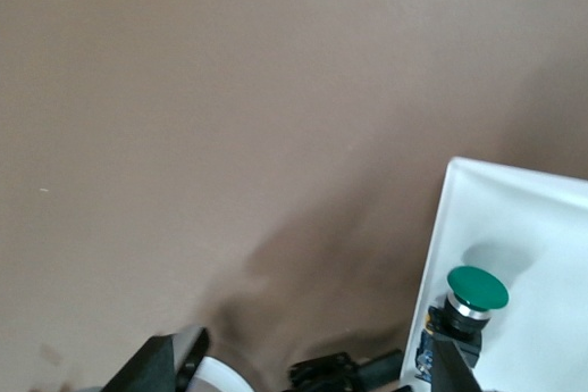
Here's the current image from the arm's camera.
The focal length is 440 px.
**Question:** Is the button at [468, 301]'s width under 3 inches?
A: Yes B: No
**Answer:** A

